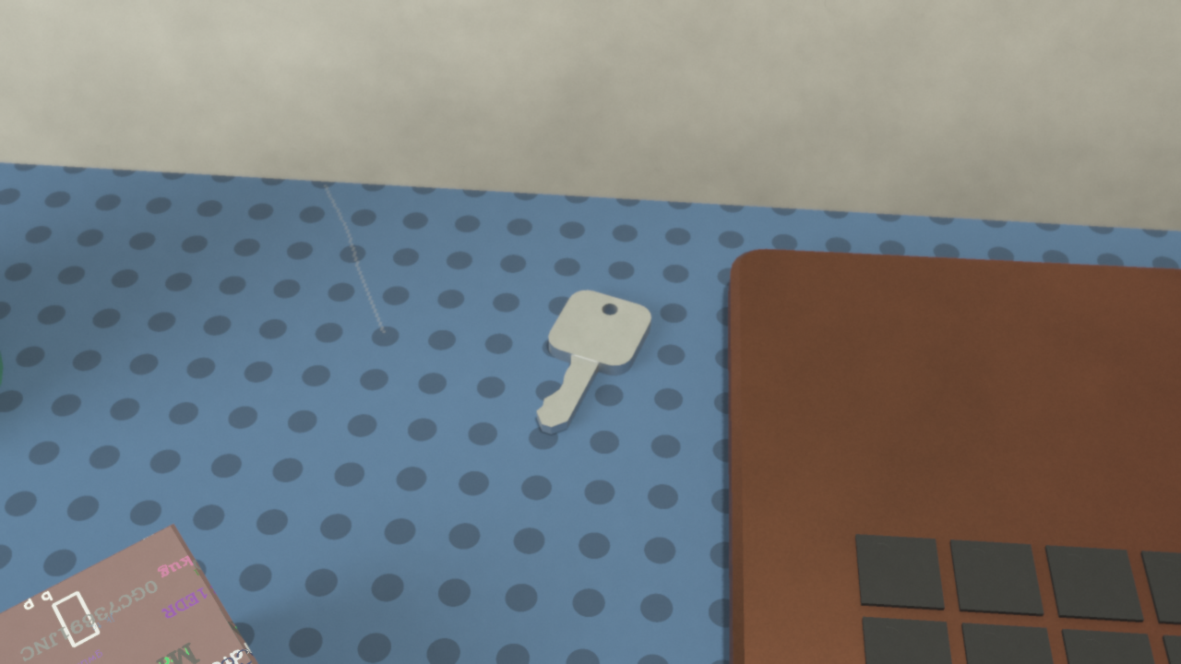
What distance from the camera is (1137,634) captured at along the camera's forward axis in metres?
0.249

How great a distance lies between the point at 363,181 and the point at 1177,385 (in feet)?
1.150

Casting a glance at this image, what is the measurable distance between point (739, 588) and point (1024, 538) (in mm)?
60

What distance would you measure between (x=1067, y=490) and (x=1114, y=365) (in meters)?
0.040

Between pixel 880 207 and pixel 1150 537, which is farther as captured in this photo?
pixel 880 207

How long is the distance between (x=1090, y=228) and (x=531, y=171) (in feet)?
0.819

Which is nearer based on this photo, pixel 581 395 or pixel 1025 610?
pixel 1025 610

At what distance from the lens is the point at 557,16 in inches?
18.93

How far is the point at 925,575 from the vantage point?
0.258 meters

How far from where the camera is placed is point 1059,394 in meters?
0.291

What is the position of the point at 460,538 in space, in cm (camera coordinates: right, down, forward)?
(-2.8, 4.4, 28.0)

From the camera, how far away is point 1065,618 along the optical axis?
25.2 centimetres

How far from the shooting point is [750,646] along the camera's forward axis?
0.814 feet

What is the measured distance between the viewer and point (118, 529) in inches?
11.05

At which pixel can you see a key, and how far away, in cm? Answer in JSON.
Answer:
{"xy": [591, 349], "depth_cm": 31.1}

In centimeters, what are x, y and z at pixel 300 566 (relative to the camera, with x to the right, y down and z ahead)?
(-6.1, 4.9, 27.5)

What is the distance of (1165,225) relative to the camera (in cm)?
52.9

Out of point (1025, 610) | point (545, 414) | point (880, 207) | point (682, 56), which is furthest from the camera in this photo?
point (880, 207)
